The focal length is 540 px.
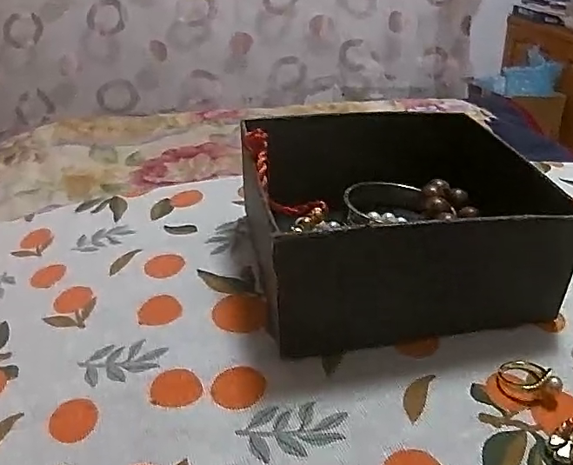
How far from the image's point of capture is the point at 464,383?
190mm

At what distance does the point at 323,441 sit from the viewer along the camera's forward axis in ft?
0.56

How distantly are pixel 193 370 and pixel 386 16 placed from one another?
2.07m

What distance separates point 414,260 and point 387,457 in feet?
0.23

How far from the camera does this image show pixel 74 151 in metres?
1.19

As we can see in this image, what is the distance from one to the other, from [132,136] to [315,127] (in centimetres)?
109.8

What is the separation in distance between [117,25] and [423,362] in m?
1.98

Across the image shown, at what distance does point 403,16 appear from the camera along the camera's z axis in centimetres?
201.2

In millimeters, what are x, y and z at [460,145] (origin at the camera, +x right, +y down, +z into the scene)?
(97, -53, 296)

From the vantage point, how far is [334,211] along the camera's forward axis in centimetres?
30.5

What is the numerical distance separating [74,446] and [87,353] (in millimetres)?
50

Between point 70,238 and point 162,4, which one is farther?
point 162,4

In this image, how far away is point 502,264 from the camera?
0.20 metres

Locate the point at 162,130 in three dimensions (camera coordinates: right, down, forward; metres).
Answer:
(-0.315, -0.265, 1.318)

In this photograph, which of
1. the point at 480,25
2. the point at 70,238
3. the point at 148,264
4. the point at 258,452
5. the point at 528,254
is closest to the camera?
the point at 258,452

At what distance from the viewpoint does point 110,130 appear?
51.62 inches

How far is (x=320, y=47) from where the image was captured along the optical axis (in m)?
2.05

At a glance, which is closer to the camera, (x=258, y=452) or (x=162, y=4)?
(x=258, y=452)

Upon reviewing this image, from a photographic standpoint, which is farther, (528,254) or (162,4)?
(162,4)

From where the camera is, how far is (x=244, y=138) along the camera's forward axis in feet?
0.86

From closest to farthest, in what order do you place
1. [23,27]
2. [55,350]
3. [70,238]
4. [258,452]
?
[258,452]
[55,350]
[70,238]
[23,27]

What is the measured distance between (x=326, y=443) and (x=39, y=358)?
0.13m

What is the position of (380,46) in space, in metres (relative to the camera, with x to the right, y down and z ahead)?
(0.344, -0.769, 2.066)
